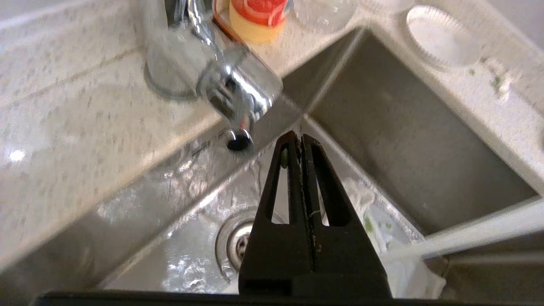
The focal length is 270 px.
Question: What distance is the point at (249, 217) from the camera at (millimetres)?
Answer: Roughly 438mm from the viewpoint.

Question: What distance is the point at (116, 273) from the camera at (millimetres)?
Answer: Roughly 367mm from the viewpoint.

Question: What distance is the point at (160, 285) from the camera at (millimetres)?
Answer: Roughly 372mm from the viewpoint.

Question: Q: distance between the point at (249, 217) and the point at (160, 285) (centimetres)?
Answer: Roughly 15.4cm in a straight line.

